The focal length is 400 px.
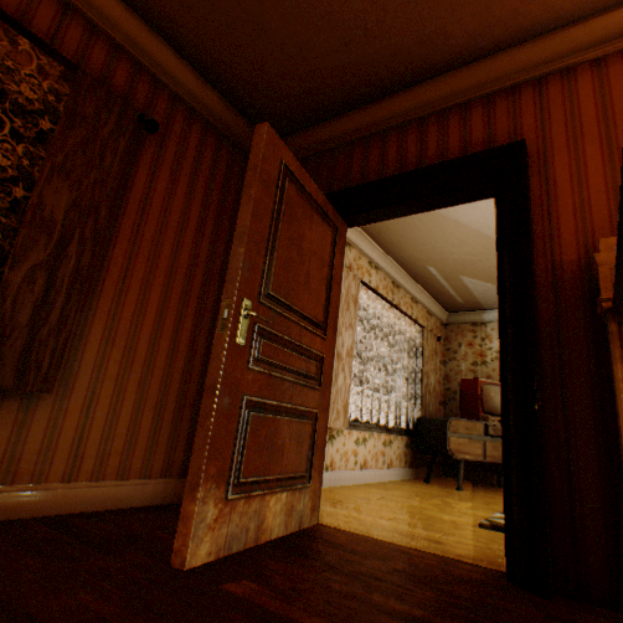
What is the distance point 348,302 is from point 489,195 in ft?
7.95

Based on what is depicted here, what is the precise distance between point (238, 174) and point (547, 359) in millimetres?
2901

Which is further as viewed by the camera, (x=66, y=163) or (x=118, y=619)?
(x=66, y=163)

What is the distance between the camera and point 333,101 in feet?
10.7

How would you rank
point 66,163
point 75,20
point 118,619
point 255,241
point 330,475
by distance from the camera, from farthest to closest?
point 330,475, point 75,20, point 66,163, point 255,241, point 118,619

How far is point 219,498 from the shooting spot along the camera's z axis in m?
1.86

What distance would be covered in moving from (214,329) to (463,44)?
2.78 metres

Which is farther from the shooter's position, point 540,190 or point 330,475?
point 330,475

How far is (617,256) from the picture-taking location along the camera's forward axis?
49.8 inches

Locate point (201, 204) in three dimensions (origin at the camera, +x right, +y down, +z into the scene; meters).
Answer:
(-0.89, -0.88, 3.26)

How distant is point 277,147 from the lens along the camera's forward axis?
2.38 m

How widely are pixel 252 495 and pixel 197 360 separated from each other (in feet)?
4.37

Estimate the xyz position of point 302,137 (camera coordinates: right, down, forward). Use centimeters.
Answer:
(-8, -162, 363)

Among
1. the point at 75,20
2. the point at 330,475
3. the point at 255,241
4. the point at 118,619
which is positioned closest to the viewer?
the point at 118,619

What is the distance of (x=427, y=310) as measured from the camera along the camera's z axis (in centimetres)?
756

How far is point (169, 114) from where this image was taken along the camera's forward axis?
121 inches

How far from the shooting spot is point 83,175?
2400 millimetres

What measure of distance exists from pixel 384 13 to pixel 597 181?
67.0 inches

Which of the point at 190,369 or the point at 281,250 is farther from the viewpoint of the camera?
the point at 190,369

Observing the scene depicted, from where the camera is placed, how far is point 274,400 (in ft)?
7.51

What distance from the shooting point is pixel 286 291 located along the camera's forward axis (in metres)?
2.41

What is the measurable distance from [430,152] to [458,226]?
2262 millimetres

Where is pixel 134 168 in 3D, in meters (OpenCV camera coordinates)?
(-1.23, -1.01, 2.80)
